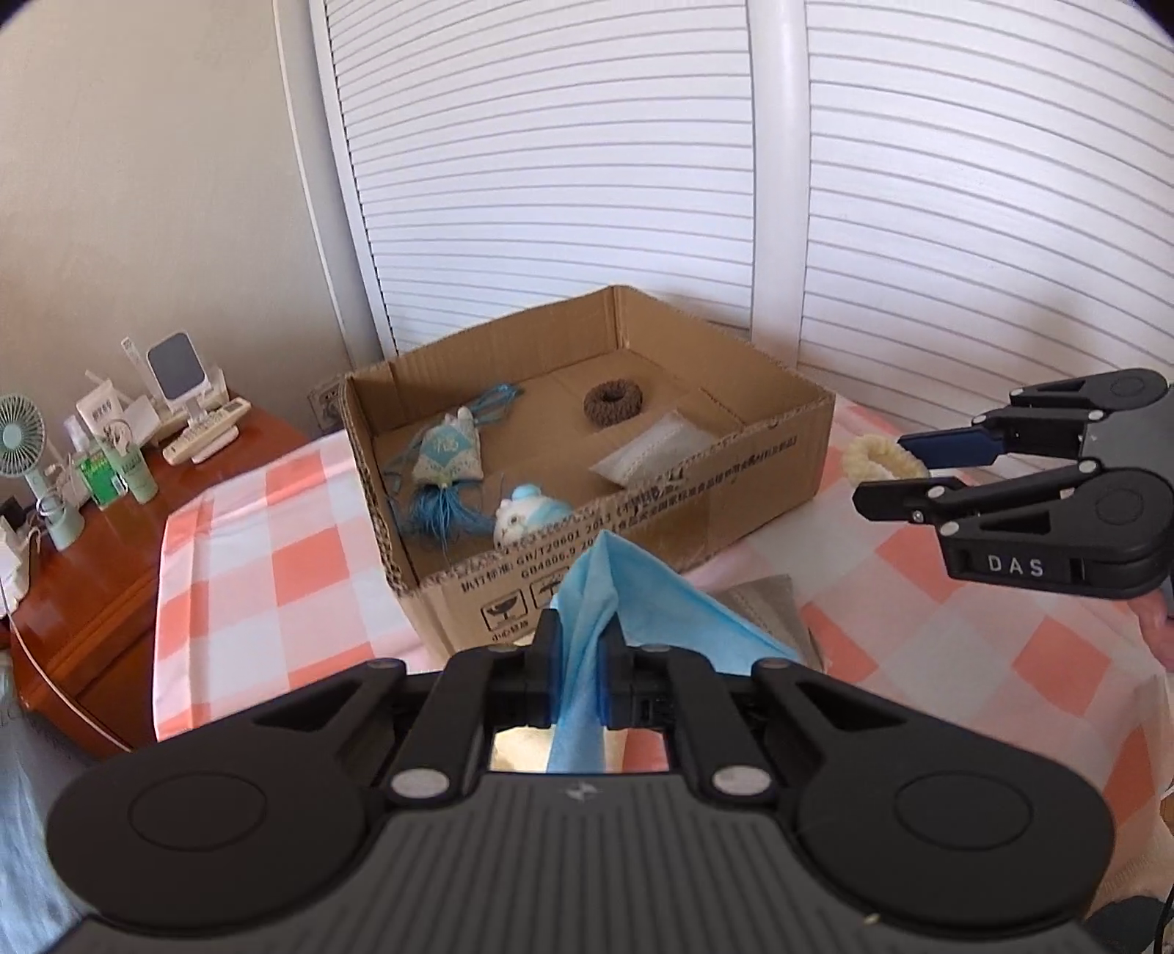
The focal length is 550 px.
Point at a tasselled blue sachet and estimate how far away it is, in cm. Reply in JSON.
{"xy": [444, 458], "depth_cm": 35.2}
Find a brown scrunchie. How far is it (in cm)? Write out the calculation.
Location: (613, 400)
Edges: (584, 413), (642, 390)
Size in pixels = √((642 − 584)² + (413 − 390)²) = 62 px
True size ≈ 4.8 cm
Distance from the camera = focal length × true size ÷ size in pixels = 550 × 4.8 ÷ 62 = 42.6 cm
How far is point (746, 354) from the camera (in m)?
0.34
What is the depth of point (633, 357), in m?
0.48
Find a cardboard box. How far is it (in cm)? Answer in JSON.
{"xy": [734, 470], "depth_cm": 26.9}
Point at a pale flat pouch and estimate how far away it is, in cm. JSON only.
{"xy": [652, 448], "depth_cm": 33.6}
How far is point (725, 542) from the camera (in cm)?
30.4
